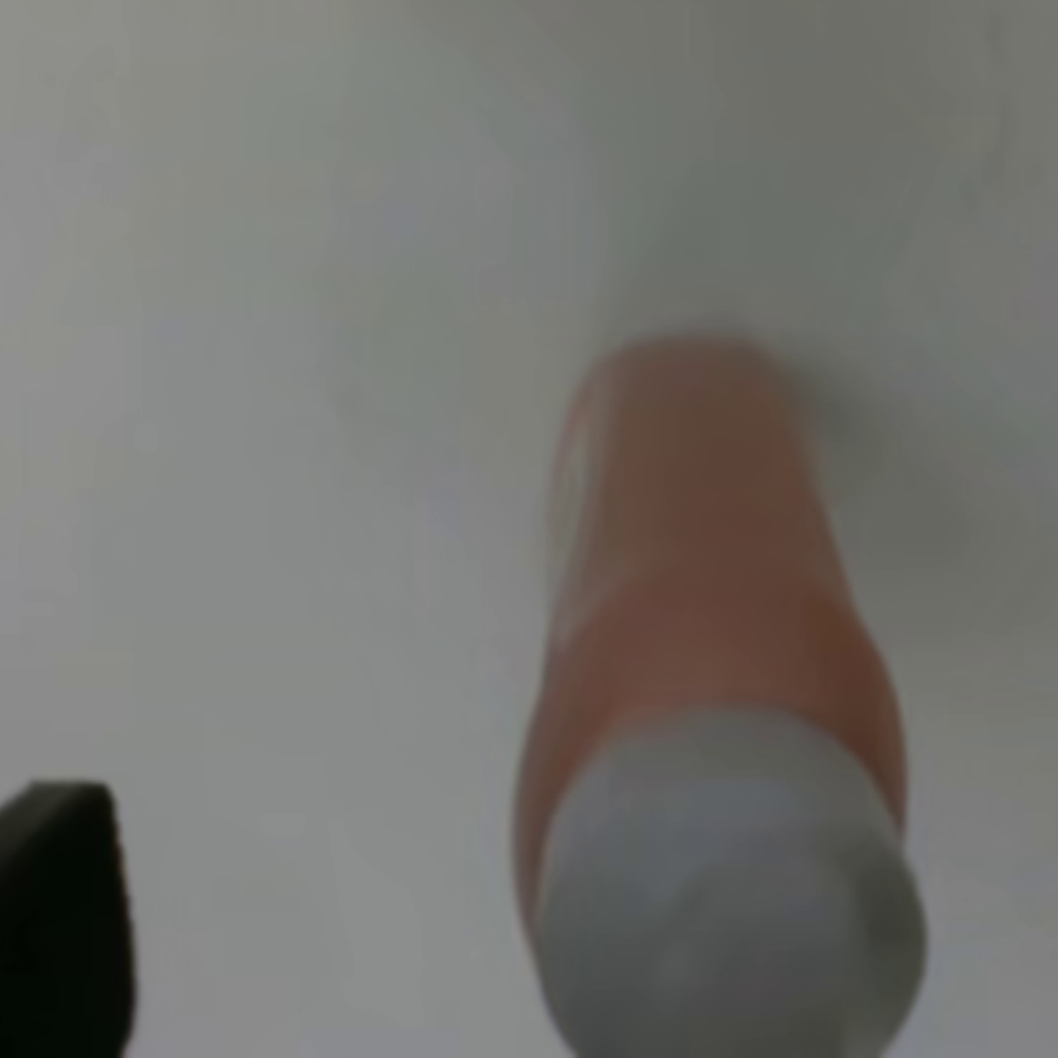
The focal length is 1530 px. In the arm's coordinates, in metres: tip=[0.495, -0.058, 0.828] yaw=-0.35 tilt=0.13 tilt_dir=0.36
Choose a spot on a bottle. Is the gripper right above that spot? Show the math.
Bottle: at (703, 604)
Where the gripper would land: (681, 850)
Gap right in the image: about 0.003 m
Gap up in the image: about 0.016 m
Image right, in the arm's axes = (cos(yaw), sin(yaw)) = (cos(-0.35), sin(-0.35)) = (0.939, -0.343)
Image up, in the arm's axes = (-sin(yaw), cos(yaw)) = (0.343, 0.939)
Move = gap right * image right + gap up * image up = 0.003 * (0.939, -0.343) + 0.016 * (0.343, 0.939) = (0.008, 0.014) m
New position = tip + move = (0.495, -0.058) + (0.008, 0.014) = (0.503, -0.044) m
Distance to move = sqrt(0.008^2 + 0.014^2) = 0.016 m
Lined up (within 0.02 m)? 0.016 < 0.02, so yes
